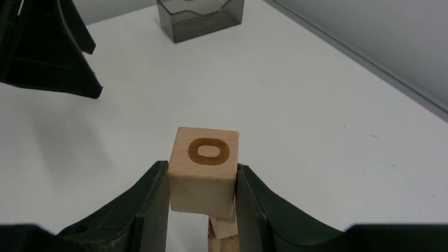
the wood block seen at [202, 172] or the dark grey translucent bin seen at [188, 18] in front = the wood block
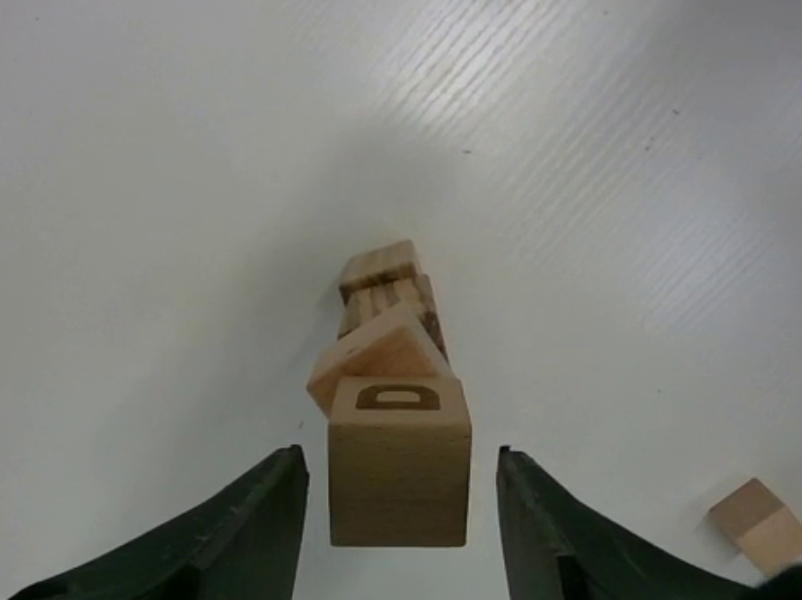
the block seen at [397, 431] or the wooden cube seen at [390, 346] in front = the block
